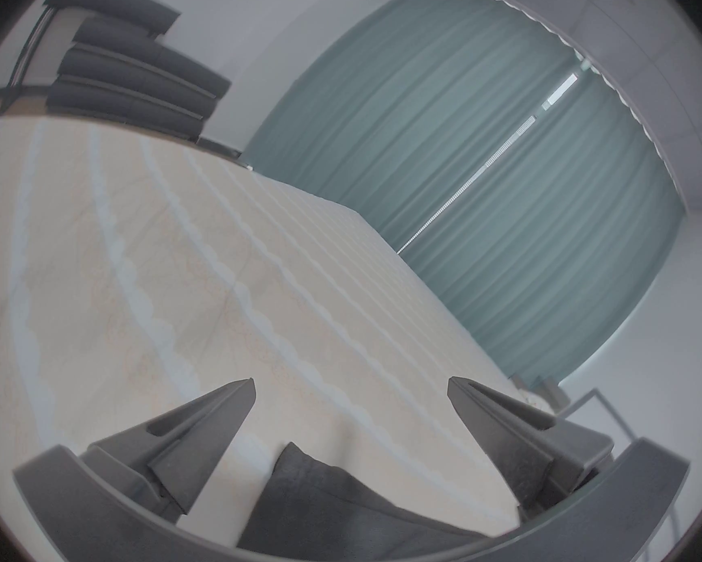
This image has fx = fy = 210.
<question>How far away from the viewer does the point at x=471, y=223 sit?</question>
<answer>Maybe 1.227 m.</answer>
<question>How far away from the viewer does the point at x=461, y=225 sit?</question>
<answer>Maybe 1.253 m.</answer>
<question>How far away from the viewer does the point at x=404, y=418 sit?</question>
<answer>Maybe 0.199 m.</answer>
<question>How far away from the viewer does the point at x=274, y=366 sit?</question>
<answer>Maybe 0.146 m.</answer>
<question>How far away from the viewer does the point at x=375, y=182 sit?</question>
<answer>Maybe 1.388 m.</answer>
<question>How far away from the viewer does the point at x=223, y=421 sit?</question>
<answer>Maybe 0.062 m.</answer>
